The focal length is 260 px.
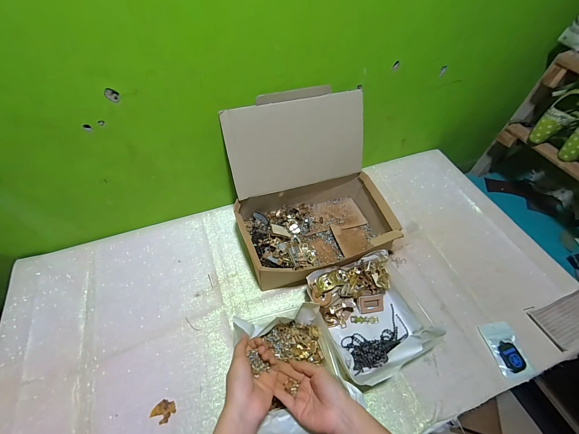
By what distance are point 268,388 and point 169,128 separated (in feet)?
1.55

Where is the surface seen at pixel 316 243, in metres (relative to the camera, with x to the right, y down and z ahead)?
(0.068, 0.067, 0.662)

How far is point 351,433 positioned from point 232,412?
0.15 m

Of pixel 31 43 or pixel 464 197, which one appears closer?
pixel 31 43

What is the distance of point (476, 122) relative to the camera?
86.2 centimetres

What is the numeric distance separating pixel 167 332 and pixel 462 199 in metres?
0.81

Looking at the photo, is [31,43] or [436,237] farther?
[436,237]

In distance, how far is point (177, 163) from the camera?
0.57m

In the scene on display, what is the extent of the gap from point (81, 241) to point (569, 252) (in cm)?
138.5

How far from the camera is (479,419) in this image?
3.225 feet

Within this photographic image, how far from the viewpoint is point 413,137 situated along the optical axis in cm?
82.1

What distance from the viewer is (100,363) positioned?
49.8 centimetres

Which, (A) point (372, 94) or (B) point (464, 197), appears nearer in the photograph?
(A) point (372, 94)

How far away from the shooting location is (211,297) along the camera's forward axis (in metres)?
0.58

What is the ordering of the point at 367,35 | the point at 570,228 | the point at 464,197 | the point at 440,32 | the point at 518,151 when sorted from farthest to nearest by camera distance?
the point at 518,151, the point at 570,228, the point at 464,197, the point at 440,32, the point at 367,35

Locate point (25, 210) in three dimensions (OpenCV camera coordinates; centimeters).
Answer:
(-52.5, -1.3, 52.7)

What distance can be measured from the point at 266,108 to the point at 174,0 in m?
0.22

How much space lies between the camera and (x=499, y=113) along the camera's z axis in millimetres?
833

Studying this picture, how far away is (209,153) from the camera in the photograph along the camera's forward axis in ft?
1.88

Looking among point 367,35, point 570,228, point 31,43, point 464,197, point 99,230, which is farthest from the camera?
point 570,228

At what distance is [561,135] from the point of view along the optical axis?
0.78m

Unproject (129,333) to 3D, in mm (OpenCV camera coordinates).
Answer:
(-320, 234, 530)

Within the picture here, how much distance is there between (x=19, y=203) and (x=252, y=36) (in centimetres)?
53.8
